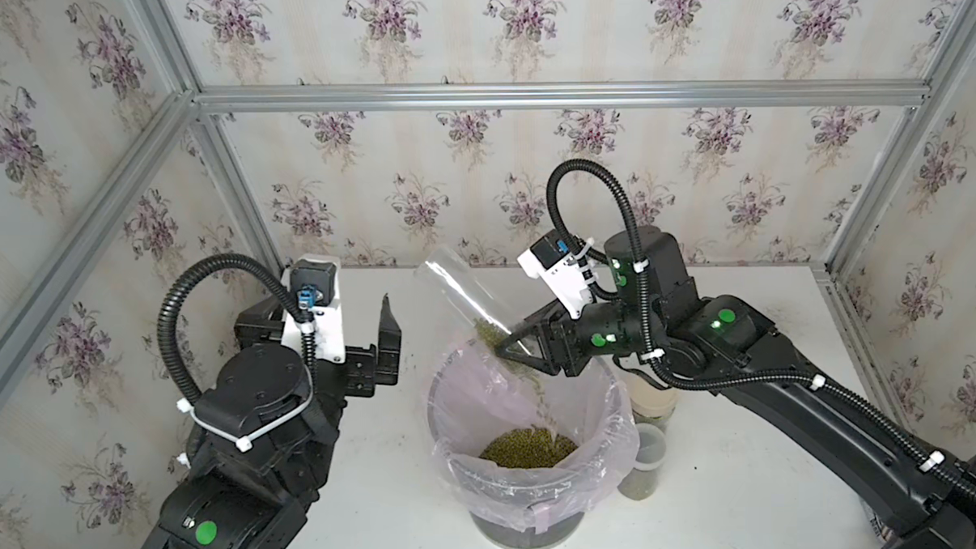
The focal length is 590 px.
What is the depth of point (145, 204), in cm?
87.1
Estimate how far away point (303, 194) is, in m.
1.131
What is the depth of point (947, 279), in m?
0.992
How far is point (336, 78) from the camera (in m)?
0.968
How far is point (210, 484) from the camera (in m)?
0.430
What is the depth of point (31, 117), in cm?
67.5
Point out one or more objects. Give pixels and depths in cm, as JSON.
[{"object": "aluminium frame crossbar", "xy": [769, 91], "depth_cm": 97.1}, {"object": "open clear jar", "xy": [651, 440], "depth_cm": 87.8}, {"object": "mung beans in bin", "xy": [532, 447], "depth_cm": 93.0}, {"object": "mesh bin with plastic bag", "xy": [479, 394], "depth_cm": 82.8}]
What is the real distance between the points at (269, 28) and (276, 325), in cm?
58.2
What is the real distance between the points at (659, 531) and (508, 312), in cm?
43.0
